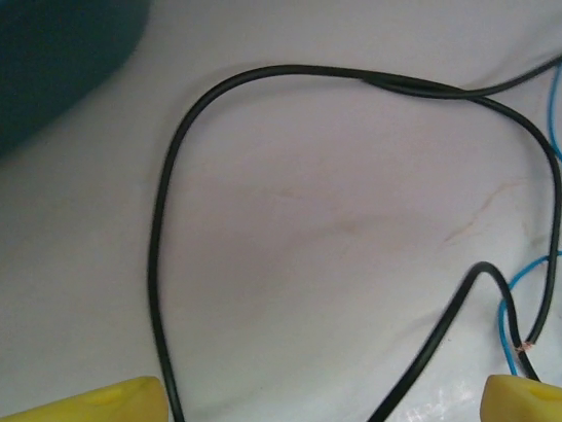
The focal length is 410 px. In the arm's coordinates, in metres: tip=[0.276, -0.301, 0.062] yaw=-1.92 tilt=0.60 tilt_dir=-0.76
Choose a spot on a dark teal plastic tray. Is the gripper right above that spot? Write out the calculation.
Dark teal plastic tray: pixel (52, 48)
Going straight down, the gripper lands at: (289, 362)
Offset right in the picture ≈ -0.059 m
Offset up in the picture ≈ 0.075 m
Picture right, in the arm's axes = (cos(yaw), sin(yaw)) = (cos(-1.92), sin(-1.92)) = (-0.342, -0.940)
Picture up, in the arm's axes = (-sin(yaw), cos(yaw)) = (0.940, -0.342)
Move = offset right · picture right + offset up · picture up = -0.059 · (-0.342, -0.940) + 0.075 · (0.940, -0.342) = (0.091, 0.030) m
Target = tip + move = (0.276, -0.301) + (0.091, 0.030) = (0.367, -0.271) m
Length of the move = √(0.091² + 0.030²) = 0.096 m
Lined up (within 0.02 m)? 0.096 ≥ 0.02, so no
